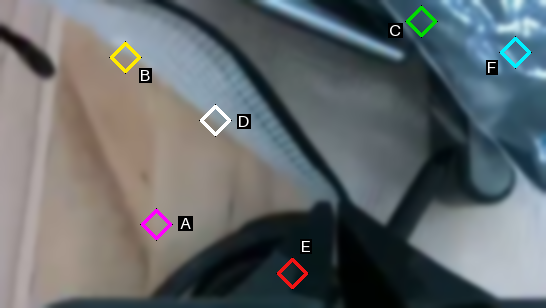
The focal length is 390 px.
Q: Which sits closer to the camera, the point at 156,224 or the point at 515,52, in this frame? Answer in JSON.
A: {"result": "point at 515,52"}
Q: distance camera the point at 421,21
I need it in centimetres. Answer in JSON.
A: {"result_cm": 12.5}
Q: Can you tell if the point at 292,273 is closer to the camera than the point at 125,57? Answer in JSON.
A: {"result": true}
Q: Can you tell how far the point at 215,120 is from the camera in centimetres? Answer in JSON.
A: {"result_cm": 18.4}
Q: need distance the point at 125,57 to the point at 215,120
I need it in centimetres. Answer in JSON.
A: {"result_cm": 5.4}
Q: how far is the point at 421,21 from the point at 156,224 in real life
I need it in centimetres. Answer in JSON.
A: {"result_cm": 13.5}
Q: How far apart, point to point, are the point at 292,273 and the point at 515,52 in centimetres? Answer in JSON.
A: {"result_cm": 10.9}
